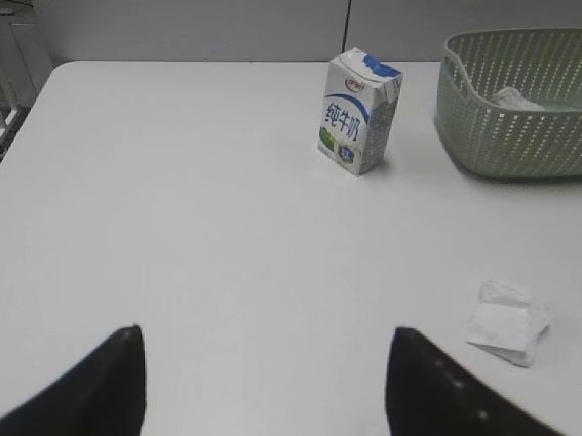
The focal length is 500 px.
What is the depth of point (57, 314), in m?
0.412
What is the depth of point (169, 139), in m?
0.568
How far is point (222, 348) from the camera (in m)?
0.390
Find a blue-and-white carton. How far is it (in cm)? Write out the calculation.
Position in the image: (361, 92)
Endpoints: (344, 168), (369, 56)
Size in the image = sqrt((369 - 344)**2 + (168 - 56)**2) = 115 px
Physical size ~ 11.1 cm
Depth = focal length * physical size / size in the image = 500 * 11.1 / 115 = 48.3 cm
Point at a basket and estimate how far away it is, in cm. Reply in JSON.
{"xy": [496, 141], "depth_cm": 46.9}
